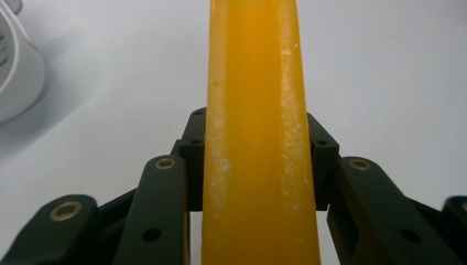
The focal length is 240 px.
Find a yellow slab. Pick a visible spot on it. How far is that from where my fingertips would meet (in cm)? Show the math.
Where the fingertips would meet: at (244, 122), depth: about 10.8 cm
Yellow slab: at (260, 231), depth: about 6.7 cm
Ahead = object depth - fingertip depth = 6.7 - 10.8 = -4.1 cm
Right of the fingertips: about 0.3 cm
Down from the fingertips: about 3.2 cm
Total distance = sqrt(ahead^2 + right^2 + down^2) = sqrt((-4.1)^2 + 0.3^2 + 3.2^2) = 5.2 cm
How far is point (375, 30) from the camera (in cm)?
24.6
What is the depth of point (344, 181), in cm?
7.2
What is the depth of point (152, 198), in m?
0.06
